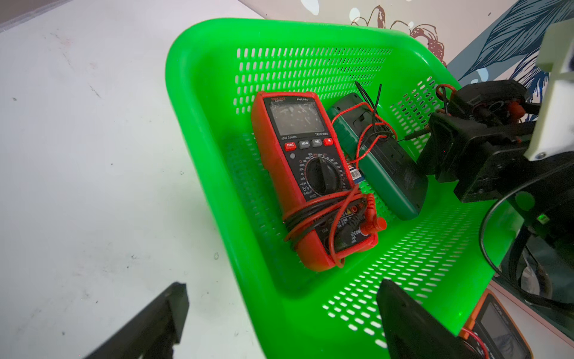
What lateral offset separates the red multimeter located at (303, 161) from the gripper's fingertips (cm)? Leave out the unit. Use signs: + is right.
1.9
20 cm forward along the gripper axis — would that still leave it short of the red multimeter located at (303, 161)?
nope
To grab the green basket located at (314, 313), do I steer left or right?
right
Please report the distance between the lens and the green basket. Use cm. Leave out the unit.
15.7
